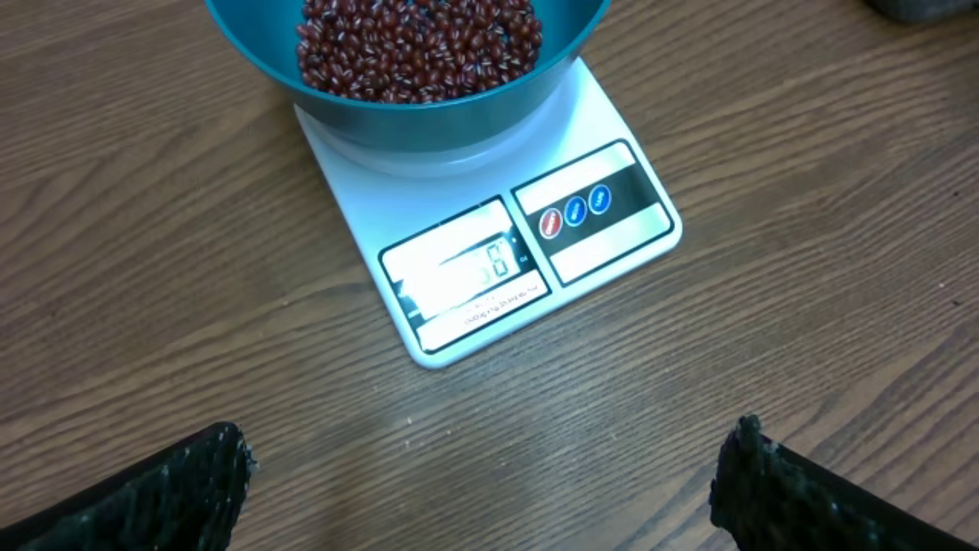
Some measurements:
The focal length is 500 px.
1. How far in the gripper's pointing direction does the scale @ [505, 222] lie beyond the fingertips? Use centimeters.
around 16 cm
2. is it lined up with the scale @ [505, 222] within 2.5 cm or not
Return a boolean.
true
